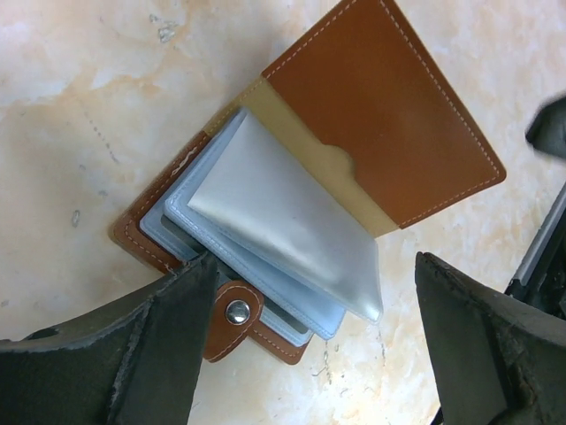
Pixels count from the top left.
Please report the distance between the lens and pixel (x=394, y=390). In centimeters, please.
22.0

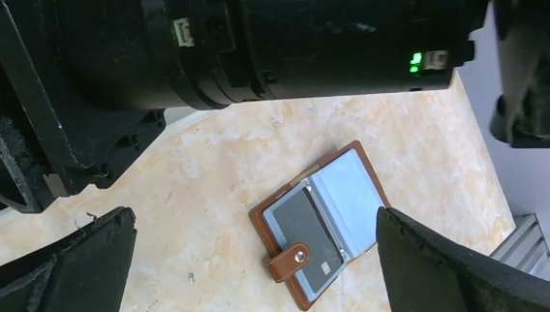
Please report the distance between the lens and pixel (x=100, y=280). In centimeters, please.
11.3

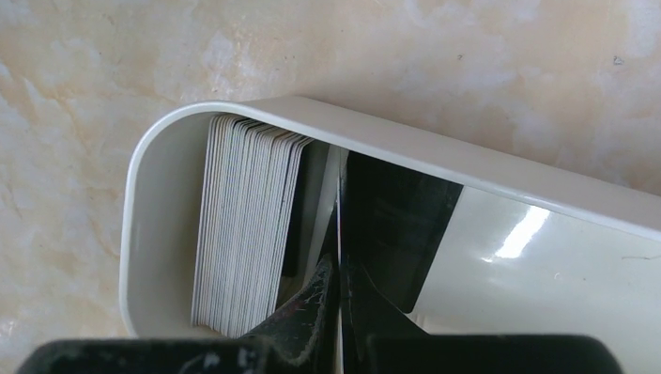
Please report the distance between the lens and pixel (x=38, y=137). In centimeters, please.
22.1

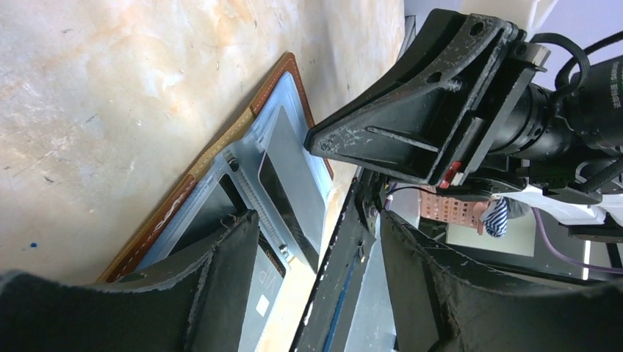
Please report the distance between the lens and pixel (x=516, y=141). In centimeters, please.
21.6

